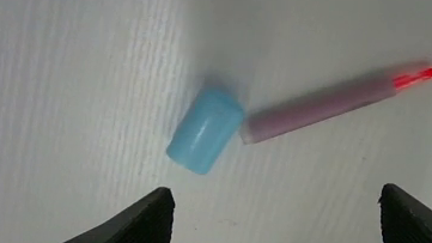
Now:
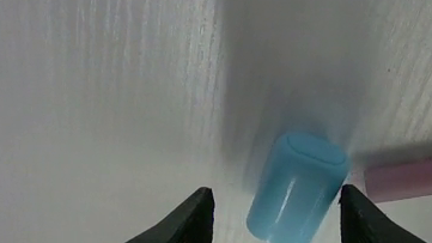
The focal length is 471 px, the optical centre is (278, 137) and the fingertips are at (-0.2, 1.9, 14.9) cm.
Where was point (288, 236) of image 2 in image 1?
[198, 159]
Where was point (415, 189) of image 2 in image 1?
[279, 128]
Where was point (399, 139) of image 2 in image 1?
[272, 91]
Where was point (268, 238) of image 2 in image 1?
[183, 164]
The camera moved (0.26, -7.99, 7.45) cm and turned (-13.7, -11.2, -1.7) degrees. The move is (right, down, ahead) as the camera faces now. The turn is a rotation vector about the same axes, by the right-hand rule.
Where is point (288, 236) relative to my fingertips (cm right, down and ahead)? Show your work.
In image 1: (198, 159)
Lens distortion: small
Without the rotation = (198, 159) rotated by (13.7, 11.2, 1.7) degrees = (292, 44)
Parallax in y = 44 - 236 = -192 px
Pixels from centre = 44 - 137 = -93 px
Depth = (focal length * move down - pixels from centre * move ahead) / parallax = (471 * (-7.99) - (-93) * 7.45) / (-192) = (-3763.29 - (-692.85)) / (-192) = -3070.44 / (-192) = 16.0 cm
Right of the camera = (x - centre x) * depth / focal length = (288 - 278) * 16.0 / 471 = 0.3 cm
Down from the camera = (y - centre y) * depth / focal length = (236 - 137) * 16.0 / 471 = 3.4 cm
From the fingertips = (right, down, depth) - fingertips = (0.3, 3.4, 16.0) - (-0.2, 1.9, 14.9) = (0.5, 1.5, 1.1) cm
Is that point where the fingertips would close? maybe
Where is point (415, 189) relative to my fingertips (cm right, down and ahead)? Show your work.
In image 1: (279, 128)
Lens distortion: small
Without the rotation = (279, 128) rotated by (13.7, 11.2, 1.7) degrees = (376, 12)
Parallax in y = 12 - 189 = -177 px
Pixels from centre = 12 - 137 = -125 px
Depth = (focal length * move down - pixels from centre * move ahead) / parallax = (471 * (-7.99) - (-125) * 7.45) / (-177) = (-3763.29 - (-931.25)) / (-177) = -2832.04 / (-177) = 16.0 cm
Right of the camera = (x - centre x) * depth / focal length = (415 - 278) * 16.0 / 471 = 4.7 cm
Down from the camera = (y - centre y) * depth / focal length = (189 - 137) * 16.0 / 471 = 1.8 cm
From the fingertips = (right, down, depth) - fingertips = (4.7, 1.8, 16.0) - (-0.2, 1.9, 14.9) = (4.9, -0.1, 1.1) cm
Is that point where the fingertips would close? maybe
